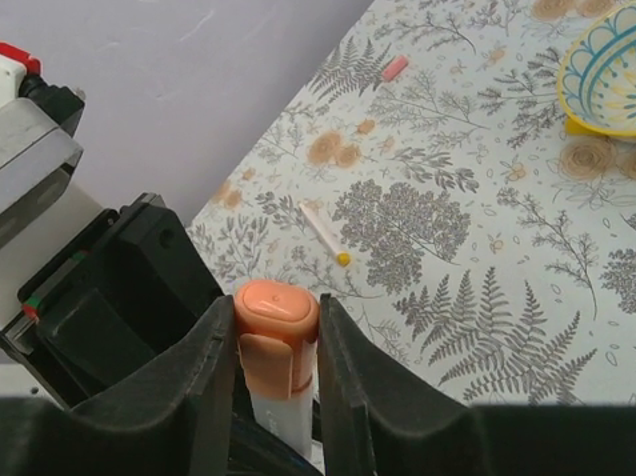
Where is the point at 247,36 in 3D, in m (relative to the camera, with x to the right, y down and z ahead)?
(-0.090, -0.254, 0.657)

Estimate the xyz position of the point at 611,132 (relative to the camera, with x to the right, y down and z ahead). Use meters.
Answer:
(0.192, -0.069, 0.355)

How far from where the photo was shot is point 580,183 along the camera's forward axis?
0.411m

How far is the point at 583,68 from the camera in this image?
0.405m

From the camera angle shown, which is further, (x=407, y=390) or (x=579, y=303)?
(x=579, y=303)

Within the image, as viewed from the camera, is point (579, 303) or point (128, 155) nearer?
point (579, 303)

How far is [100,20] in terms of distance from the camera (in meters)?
0.564

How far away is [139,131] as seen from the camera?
2.118ft

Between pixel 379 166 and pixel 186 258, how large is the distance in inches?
14.55

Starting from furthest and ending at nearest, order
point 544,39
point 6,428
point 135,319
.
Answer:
point 544,39 → point 135,319 → point 6,428

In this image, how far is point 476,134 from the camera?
490mm

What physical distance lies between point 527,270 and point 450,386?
0.105m

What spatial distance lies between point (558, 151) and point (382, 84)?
228 millimetres

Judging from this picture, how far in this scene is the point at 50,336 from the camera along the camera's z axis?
15.9 cm

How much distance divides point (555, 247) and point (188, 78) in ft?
1.526

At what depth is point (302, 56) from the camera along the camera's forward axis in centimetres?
70.9

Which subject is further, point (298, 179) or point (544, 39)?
point (298, 179)

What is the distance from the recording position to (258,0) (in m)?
0.642

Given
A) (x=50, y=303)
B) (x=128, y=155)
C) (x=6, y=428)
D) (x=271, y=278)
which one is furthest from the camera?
(x=128, y=155)

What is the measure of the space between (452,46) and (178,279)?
0.465 metres

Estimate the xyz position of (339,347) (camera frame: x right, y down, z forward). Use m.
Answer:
(0.004, 0.022, 0.104)

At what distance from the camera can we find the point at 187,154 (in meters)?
0.693

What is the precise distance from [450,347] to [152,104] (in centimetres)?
45.6
